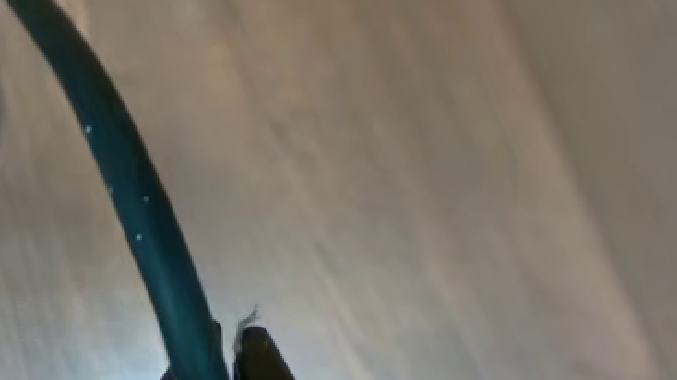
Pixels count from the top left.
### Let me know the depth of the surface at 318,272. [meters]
0.475

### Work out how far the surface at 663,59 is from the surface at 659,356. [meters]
0.264

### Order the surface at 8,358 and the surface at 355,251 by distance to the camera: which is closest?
surface at 8,358

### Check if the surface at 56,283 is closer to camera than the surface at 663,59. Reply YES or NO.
YES

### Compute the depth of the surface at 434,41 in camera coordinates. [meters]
0.555

